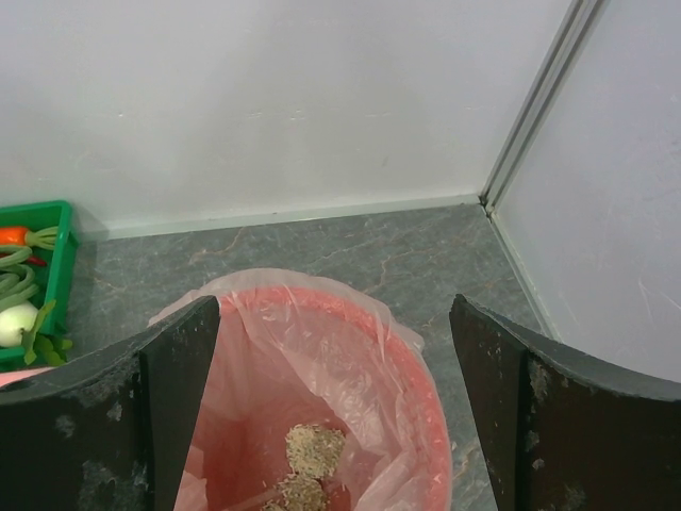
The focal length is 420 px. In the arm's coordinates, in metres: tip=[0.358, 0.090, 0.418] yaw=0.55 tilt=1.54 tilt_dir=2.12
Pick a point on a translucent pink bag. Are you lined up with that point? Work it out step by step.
Translucent pink bag: pixel (311, 351)
Going straight down, the gripper lands at: (323, 488)
Gap right in the picture ≈ -0.013 m
Gap up in the picture ≈ 0.086 m
Picture right, in the arm's axes = (cos(yaw), sin(yaw)) = (cos(0.55), sin(0.55)) = (0.853, 0.523)
Picture up, in the arm's axes = (-sin(yaw), cos(yaw)) = (-0.523, 0.853)
Move = gap right * picture right + gap up * picture up = -0.013 * (0.853, 0.523) + 0.086 * (-0.523, 0.853) = (-0.056, 0.067) m
Target = tip + move = (0.358, 0.090) + (-0.056, 0.067) = (0.302, 0.157) m
Length of the move = sqrt((-0.056)^2 + 0.067^2) = 0.087 m
Lined up (within 0.02 m)? 0.087 >= 0.02, so no
